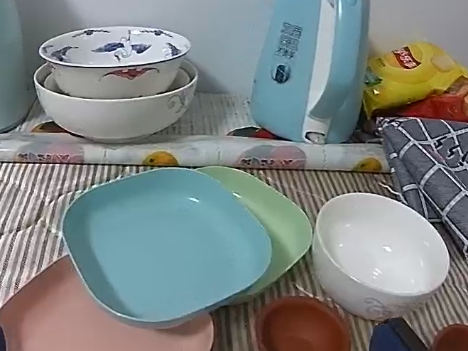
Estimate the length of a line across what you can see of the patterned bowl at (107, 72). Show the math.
Actual size ≈ 14.3 cm
Edge pixels: (47, 62), (180, 62)
Size in pixels = 180 − 47 = 133 px
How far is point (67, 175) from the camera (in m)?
0.46
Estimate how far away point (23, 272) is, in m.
0.35
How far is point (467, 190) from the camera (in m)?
0.42
